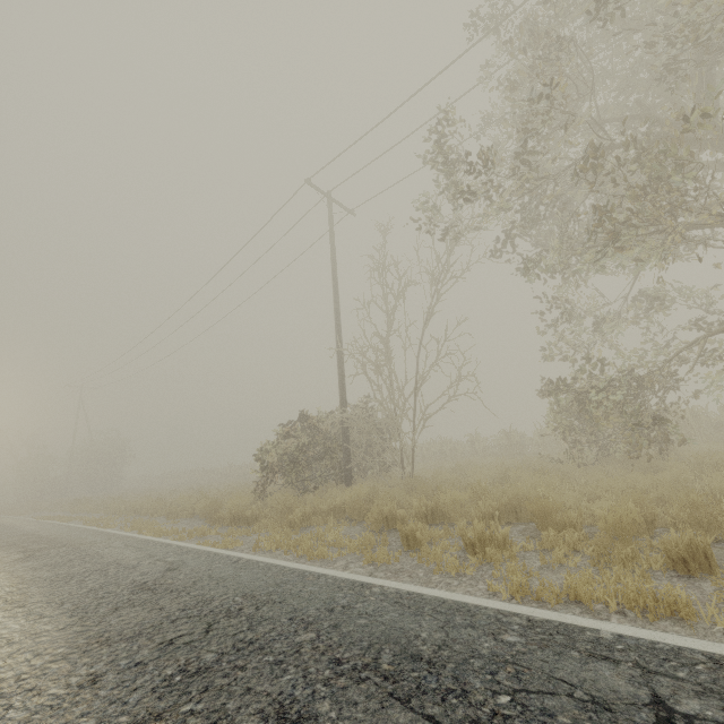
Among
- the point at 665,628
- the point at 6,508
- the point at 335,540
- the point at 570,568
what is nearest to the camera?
the point at 665,628

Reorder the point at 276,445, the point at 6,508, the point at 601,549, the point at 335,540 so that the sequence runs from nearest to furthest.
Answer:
the point at 601,549 → the point at 335,540 → the point at 276,445 → the point at 6,508

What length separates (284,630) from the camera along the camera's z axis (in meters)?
2.71

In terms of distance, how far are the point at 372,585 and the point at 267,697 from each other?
5.86ft

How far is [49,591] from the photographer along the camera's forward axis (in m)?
4.36

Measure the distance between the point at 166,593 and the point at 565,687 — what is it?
3.81m

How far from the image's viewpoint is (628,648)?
6.85ft

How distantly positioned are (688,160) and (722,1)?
230cm

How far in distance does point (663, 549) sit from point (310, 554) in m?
4.10

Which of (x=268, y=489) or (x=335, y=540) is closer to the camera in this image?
(x=335, y=540)

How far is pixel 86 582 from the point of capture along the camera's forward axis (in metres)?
4.62

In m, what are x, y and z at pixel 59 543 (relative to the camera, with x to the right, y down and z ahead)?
(-6.82, 4.09, 8.16)

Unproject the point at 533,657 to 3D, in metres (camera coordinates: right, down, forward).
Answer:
(0.98, 1.69, 2.07)

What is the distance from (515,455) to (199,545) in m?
15.0

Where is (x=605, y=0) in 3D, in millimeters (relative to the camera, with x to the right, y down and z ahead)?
(3980, -5901, 5910)

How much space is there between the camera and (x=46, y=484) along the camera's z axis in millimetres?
34406

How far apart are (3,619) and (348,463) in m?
9.34

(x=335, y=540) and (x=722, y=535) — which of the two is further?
(x=335, y=540)

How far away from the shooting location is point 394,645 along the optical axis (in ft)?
7.69

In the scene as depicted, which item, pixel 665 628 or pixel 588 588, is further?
pixel 588 588

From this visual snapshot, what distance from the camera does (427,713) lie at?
1699 mm

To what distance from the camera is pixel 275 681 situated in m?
2.07
